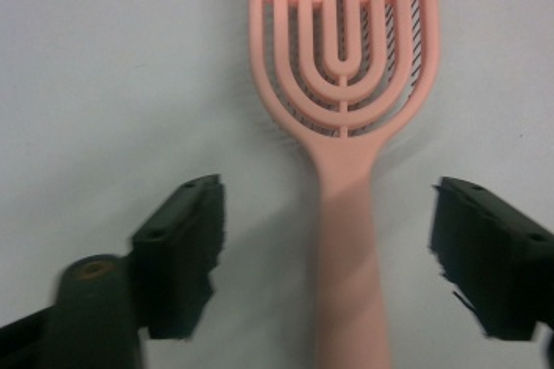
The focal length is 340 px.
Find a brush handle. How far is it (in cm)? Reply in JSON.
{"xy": [351, 324], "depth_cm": 12.0}
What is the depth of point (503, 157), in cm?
15.9
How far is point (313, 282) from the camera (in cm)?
15.4
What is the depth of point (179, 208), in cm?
8.1
